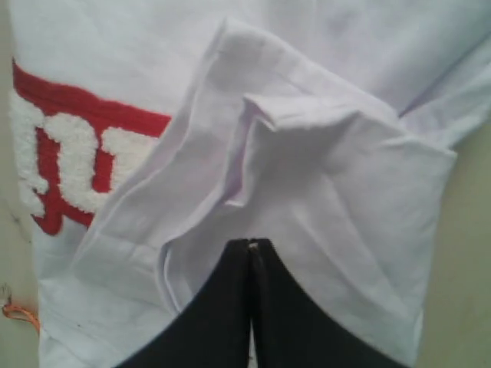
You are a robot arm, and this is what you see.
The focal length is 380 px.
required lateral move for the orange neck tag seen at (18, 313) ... left
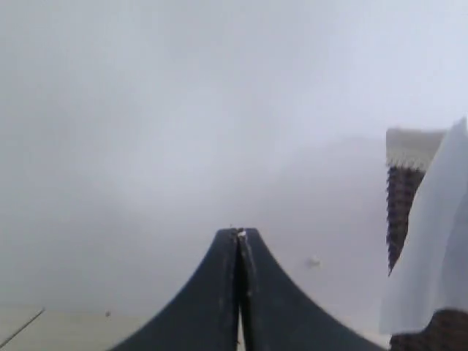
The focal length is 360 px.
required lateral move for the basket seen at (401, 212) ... right
